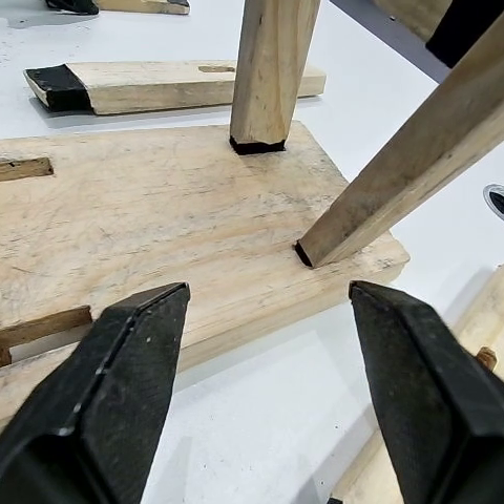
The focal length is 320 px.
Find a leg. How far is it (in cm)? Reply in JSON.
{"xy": [276, 36], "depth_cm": 16.0}
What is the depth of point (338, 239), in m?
0.149
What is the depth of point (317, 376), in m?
0.164
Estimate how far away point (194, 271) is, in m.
0.149
